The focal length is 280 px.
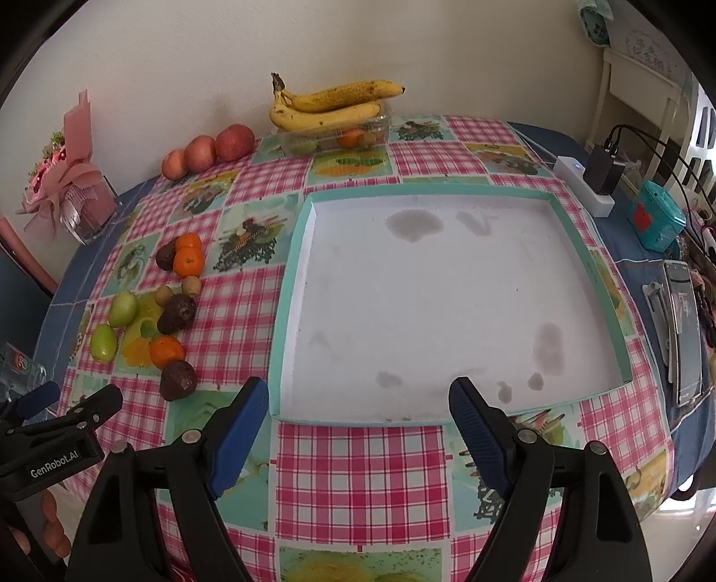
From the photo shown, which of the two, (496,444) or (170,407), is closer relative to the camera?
(496,444)

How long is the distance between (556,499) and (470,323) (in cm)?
16.6

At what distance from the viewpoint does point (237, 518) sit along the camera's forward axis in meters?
0.148

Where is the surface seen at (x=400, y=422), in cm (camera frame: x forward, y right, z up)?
(17.8, 3.0, -8.0)

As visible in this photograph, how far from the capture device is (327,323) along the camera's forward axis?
0.226m

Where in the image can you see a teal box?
(658,222)

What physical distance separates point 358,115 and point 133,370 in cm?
44.3

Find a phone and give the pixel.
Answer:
[685,327]

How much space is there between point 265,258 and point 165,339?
13.4cm

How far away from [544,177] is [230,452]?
1.443ft

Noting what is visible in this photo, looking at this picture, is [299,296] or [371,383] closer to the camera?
[371,383]

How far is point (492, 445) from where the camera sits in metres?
0.067

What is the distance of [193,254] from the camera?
0.263 meters

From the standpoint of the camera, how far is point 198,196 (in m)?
0.371

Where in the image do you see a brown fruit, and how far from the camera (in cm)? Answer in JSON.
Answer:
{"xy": [178, 379], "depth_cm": 19.1}

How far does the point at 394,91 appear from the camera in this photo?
0.322 m

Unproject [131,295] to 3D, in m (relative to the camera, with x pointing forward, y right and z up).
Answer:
(0.254, -0.277, 0.015)

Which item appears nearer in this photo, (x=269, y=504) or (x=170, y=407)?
(x=269, y=504)

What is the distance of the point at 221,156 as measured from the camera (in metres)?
0.409

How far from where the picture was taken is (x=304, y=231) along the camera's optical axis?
0.260 meters
